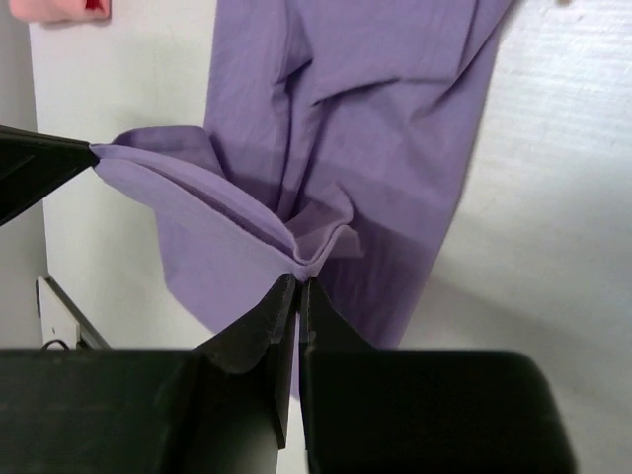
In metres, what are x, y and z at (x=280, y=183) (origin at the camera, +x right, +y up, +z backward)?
(-0.026, 0.044, -0.288)

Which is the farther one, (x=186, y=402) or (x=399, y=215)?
(x=399, y=215)

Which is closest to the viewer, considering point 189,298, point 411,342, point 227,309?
point 411,342

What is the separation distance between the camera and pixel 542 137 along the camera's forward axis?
0.182 m

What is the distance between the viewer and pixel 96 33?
0.444m

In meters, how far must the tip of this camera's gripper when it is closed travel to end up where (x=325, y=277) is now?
0.131

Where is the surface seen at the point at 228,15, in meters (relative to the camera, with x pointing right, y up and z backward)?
(-0.069, 0.179, -0.300)

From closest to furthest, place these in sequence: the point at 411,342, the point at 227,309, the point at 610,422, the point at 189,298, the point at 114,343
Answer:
the point at 610,422 < the point at 411,342 < the point at 227,309 < the point at 189,298 < the point at 114,343

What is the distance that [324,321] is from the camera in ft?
0.321

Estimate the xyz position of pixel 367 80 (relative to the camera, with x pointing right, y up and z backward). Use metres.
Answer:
(0.029, 0.090, -0.213)

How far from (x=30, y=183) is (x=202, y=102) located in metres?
0.149

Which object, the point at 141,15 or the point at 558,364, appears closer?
the point at 558,364

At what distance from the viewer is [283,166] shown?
283mm

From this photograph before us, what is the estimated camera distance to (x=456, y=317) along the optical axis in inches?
8.79

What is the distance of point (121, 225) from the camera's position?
1.615 ft

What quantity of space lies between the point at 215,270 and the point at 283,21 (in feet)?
0.654

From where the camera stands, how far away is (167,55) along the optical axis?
1.196 ft

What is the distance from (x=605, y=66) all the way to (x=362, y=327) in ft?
0.630

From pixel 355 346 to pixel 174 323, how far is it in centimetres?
40.7

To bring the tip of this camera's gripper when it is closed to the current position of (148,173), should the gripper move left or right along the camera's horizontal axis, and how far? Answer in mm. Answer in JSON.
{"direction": "left", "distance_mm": 83}

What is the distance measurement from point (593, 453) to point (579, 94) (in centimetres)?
17.3

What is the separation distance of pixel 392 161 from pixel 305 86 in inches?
3.10

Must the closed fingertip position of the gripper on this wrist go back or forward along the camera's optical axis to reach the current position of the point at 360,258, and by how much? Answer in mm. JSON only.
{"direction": "forward", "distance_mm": 107}

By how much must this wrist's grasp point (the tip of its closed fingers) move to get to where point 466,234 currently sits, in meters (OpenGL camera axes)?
(0.089, 0.021, -0.063)

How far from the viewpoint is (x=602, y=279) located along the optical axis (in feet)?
0.576

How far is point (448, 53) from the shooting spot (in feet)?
0.636

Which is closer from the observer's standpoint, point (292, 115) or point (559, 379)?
point (559, 379)
